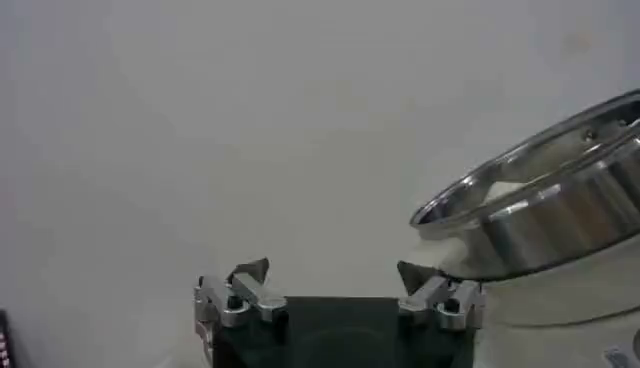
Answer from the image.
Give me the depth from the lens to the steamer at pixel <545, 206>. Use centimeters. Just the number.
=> 27.4
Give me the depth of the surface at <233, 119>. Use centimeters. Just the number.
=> 63.0
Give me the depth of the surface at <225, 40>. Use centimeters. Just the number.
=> 63.0
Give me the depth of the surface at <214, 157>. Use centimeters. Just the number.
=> 62.2
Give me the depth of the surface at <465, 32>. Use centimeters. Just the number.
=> 71.5
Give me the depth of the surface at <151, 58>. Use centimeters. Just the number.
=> 61.0
